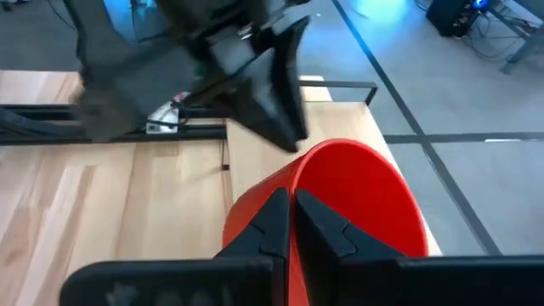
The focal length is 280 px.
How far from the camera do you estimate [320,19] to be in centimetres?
262.7

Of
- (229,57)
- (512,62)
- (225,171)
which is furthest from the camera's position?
(512,62)

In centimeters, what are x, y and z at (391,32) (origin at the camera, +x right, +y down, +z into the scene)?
(115.9, -116.2, 265.8)

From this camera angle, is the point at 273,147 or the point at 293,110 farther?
the point at 273,147

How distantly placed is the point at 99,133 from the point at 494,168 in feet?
7.15

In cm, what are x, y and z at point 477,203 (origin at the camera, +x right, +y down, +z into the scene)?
(114.6, 28.1, 152.7)

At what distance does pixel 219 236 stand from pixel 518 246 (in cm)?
169.8

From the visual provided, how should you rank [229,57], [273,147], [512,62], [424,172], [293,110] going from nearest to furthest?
[229,57]
[293,110]
[273,147]
[424,172]
[512,62]

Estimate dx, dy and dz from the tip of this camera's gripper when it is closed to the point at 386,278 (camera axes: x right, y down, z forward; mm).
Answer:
(8, 1, -66)

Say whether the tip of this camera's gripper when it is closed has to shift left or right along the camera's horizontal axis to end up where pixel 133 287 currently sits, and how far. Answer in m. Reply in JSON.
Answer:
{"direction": "left", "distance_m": 0.028}

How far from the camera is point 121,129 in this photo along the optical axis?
10.4cm

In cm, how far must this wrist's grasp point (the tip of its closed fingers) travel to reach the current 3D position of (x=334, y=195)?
6.0

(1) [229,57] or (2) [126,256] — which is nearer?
(1) [229,57]

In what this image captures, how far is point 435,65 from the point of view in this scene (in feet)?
7.91

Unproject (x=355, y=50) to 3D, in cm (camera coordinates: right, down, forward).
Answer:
(72.1, -87.7, 236.3)

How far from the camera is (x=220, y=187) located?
17.45 inches

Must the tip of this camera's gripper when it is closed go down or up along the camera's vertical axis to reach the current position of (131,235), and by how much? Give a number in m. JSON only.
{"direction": "down", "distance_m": 0.095}

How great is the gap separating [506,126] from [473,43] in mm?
1236

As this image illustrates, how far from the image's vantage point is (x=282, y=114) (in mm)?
175

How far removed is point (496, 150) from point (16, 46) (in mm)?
3196

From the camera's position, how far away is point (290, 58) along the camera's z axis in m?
0.17

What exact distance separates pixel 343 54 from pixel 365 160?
92.59 inches

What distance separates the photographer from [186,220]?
402 millimetres

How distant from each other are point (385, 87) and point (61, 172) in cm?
210.5

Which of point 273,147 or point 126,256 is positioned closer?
point 273,147

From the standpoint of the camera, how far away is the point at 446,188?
1561 mm

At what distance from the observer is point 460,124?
6.396 ft
